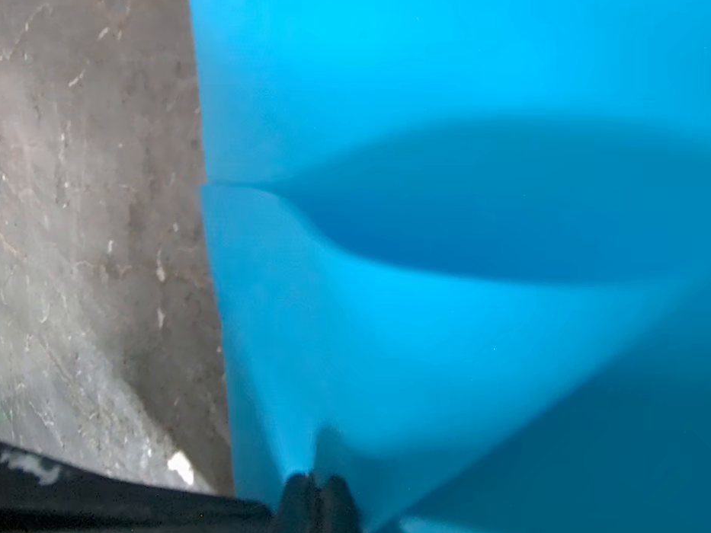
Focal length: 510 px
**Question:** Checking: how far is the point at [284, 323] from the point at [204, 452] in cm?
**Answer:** ~5.2 cm

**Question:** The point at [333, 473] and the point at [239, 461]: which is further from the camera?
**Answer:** the point at [239, 461]

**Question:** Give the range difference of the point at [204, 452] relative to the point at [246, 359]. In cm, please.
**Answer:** ~2.1 cm

